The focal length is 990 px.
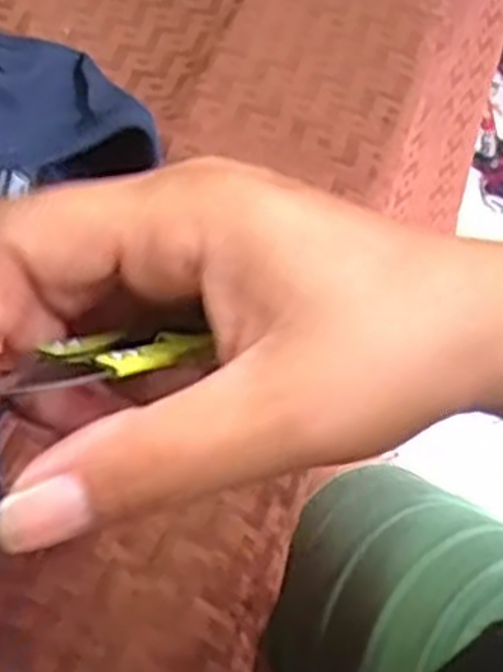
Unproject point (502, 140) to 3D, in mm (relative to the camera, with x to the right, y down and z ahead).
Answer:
(349, -272, 1336)

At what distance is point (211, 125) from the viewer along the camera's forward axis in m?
0.444

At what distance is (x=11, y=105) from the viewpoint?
39.0 cm

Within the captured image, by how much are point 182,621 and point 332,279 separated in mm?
169

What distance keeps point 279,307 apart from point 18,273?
0.169 ft

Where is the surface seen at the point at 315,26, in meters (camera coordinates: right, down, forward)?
(0.032, -0.153, 0.477)

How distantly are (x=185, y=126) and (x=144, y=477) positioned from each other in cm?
28.6

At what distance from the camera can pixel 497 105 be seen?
4.463 ft

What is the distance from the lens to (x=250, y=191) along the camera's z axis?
0.651 feet

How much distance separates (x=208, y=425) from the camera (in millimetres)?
187

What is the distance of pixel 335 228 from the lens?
20.3 cm

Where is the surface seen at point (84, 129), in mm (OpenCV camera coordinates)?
(-65, -80, 382)

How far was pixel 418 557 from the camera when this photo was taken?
50.5 cm

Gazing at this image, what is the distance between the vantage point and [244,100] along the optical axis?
1.480 feet

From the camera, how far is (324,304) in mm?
195
